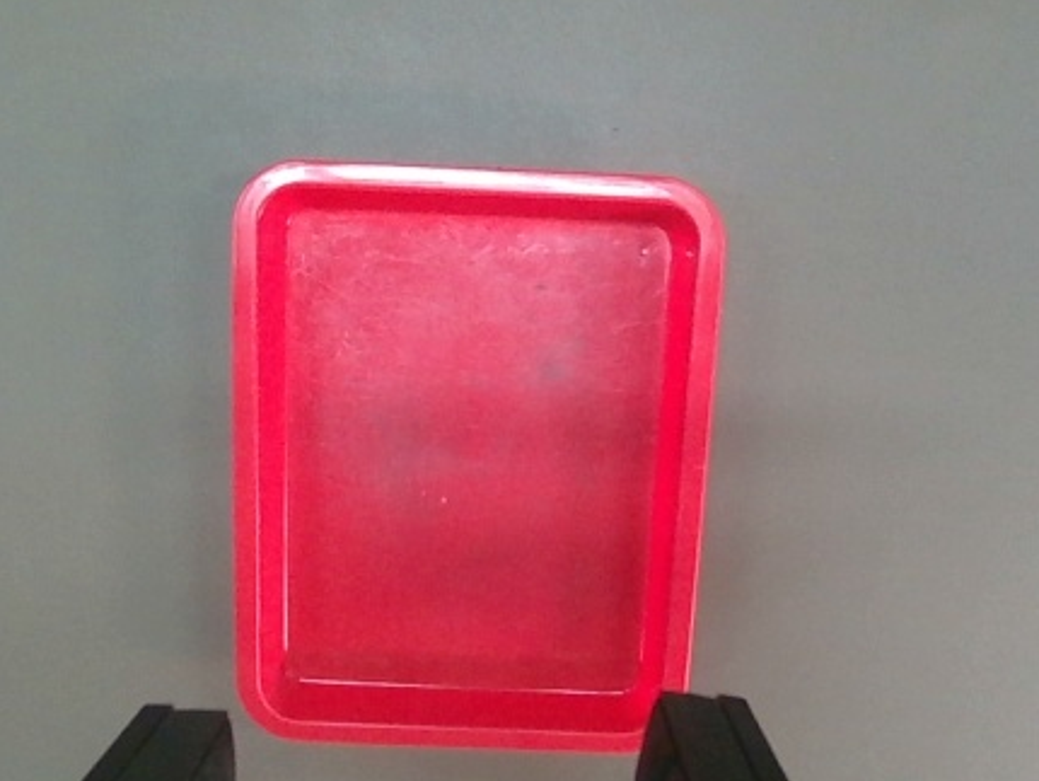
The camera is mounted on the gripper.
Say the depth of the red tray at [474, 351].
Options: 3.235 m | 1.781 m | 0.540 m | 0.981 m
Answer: 0.540 m
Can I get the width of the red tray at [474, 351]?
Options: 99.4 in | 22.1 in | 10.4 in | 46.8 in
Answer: 10.4 in
